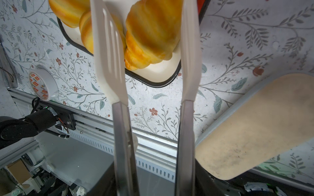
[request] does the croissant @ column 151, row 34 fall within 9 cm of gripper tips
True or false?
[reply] false
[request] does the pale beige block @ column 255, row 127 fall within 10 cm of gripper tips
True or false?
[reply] false
